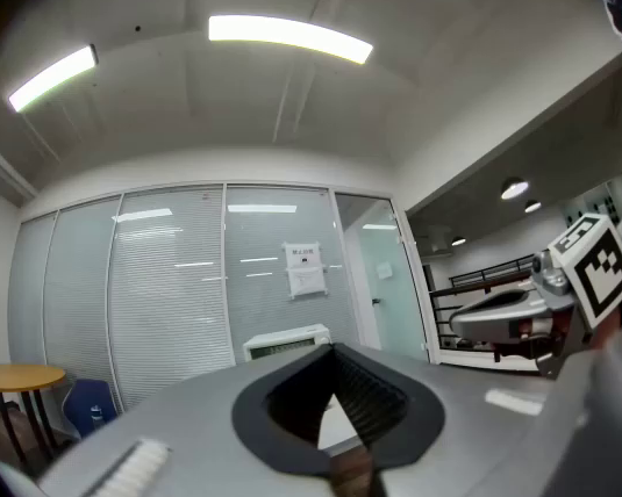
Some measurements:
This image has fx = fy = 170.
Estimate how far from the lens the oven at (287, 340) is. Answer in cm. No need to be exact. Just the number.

73

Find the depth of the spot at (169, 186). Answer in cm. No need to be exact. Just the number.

136

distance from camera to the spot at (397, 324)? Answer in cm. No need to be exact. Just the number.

199

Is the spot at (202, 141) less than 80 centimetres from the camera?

No.

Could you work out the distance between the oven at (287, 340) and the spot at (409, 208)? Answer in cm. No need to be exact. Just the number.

213

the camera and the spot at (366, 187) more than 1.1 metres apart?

Yes.

